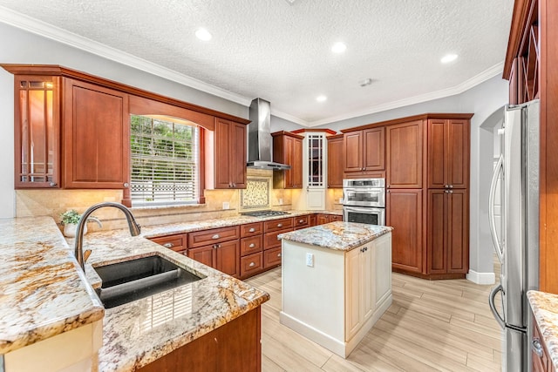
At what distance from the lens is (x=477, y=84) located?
3.34 m

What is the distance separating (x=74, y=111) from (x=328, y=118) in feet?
14.6

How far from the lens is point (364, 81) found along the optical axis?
344cm

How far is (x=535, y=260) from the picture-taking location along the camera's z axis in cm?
108

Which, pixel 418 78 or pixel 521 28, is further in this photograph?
pixel 418 78

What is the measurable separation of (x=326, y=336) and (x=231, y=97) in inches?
143

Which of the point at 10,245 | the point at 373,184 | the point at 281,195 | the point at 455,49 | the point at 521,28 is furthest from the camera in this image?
the point at 281,195

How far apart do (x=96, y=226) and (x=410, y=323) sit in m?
3.52

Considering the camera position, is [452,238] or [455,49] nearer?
[455,49]

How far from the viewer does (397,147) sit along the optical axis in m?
3.68

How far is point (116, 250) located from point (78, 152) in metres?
1.12

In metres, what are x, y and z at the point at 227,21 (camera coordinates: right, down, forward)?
(-0.49, -1.58, 2.20)

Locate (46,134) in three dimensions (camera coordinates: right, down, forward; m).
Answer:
(-2.11, -0.47, 2.08)

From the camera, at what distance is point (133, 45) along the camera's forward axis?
2.57 meters

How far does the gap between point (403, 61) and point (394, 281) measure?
3.04m

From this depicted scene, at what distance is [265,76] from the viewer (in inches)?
130

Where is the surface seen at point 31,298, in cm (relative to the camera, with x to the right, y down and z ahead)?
(-58, 26, 54)

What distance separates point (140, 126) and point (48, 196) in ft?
4.04

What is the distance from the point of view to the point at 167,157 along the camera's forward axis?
129 inches

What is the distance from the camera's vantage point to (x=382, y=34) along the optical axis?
2375 millimetres

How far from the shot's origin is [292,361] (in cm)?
189

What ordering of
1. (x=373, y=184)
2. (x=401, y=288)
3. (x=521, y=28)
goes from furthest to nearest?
(x=373, y=184) > (x=401, y=288) > (x=521, y=28)
